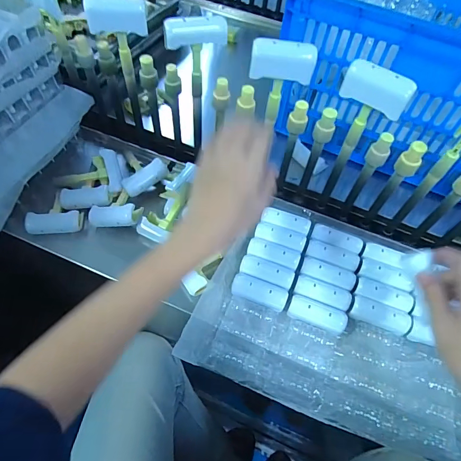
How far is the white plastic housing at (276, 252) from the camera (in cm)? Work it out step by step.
Endpoints: (248, 244), (299, 263)
Actual size: about 7.8 cm
Apparent size = sqrt((299 - 248)^2 + (263 - 244)^2) = 54 px
Focal length: about 350 px
Depth = focal length * actual size / apparent size = 350 * 7.8 / 54 = 50.6 cm
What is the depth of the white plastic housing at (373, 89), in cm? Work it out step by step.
Endpoints: (345, 72), (409, 102)
Actual size: about 8.1 cm
Apparent size = sqrt((409 - 345)^2 + (102 - 72)^2) = 71 px
Depth = focal length * actual size / apparent size = 350 * 8.1 / 71 = 39.9 cm
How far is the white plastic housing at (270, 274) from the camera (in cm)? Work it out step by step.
Endpoints: (241, 262), (293, 281)
Actual size: about 7.8 cm
Apparent size = sqrt((293 - 241)^2 + (281 - 262)^2) = 55 px
Depth = focal length * actual size / apparent size = 350 * 7.8 / 55 = 49.6 cm
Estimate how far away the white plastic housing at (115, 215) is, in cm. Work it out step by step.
Endpoints: (88, 218), (133, 214)
Actual size: about 6.8 cm
Apparent size = sqrt((133 - 88)^2 + (218 - 214)^2) = 45 px
Depth = focal length * actual size / apparent size = 350 * 6.8 / 45 = 52.9 cm
